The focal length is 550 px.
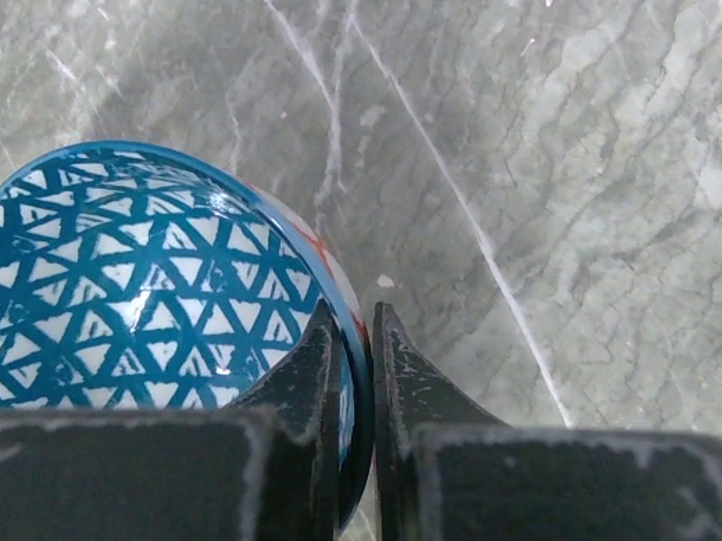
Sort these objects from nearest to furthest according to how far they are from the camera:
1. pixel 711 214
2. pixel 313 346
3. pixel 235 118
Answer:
1. pixel 313 346
2. pixel 711 214
3. pixel 235 118

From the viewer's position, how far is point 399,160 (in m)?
0.176

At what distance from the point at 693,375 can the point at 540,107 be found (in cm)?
9.4

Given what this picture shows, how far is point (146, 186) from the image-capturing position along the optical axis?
15.1 centimetres

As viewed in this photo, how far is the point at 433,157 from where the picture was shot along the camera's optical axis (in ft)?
0.570

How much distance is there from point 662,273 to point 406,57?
105 millimetres

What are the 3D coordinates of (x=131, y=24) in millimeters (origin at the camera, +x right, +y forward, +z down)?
(-82, 190, -88)

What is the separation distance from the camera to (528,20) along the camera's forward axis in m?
0.166

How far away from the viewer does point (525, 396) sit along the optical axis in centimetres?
17.3

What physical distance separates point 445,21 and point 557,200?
67mm

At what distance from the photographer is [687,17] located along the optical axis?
0.515 ft

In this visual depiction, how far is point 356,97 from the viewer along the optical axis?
0.177 metres

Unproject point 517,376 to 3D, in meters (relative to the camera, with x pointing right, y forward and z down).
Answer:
(0.050, 0.173, 0.034)

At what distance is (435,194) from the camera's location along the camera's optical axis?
0.174 m

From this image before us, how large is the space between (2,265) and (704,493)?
179 millimetres

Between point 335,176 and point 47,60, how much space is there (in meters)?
0.118

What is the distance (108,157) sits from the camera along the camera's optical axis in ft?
0.439

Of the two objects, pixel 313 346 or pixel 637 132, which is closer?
pixel 313 346

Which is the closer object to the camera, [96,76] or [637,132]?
[637,132]

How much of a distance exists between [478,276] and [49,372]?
0.455 feet

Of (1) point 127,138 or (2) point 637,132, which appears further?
(1) point 127,138

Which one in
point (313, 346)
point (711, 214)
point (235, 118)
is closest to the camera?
point (313, 346)

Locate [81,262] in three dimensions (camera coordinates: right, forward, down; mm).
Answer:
(-88, 171, -2)
